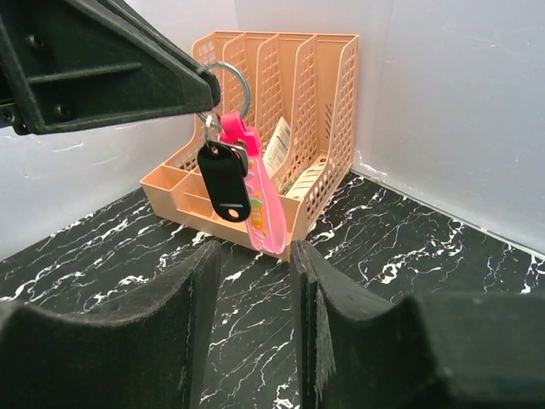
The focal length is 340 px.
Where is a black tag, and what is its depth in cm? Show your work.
Location: (223, 181)
Opposite edges: (212, 141), (239, 221)
Size in pixels = sqrt((239 - 212)^2 + (221 - 141)^2) = 84 px
True size: about 4.4 cm
Depth = focal length * true size / size in pixels = 340 * 4.4 / 84 = 17.8 cm
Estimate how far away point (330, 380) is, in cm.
7.1
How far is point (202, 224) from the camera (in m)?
0.64
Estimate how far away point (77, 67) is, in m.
0.15
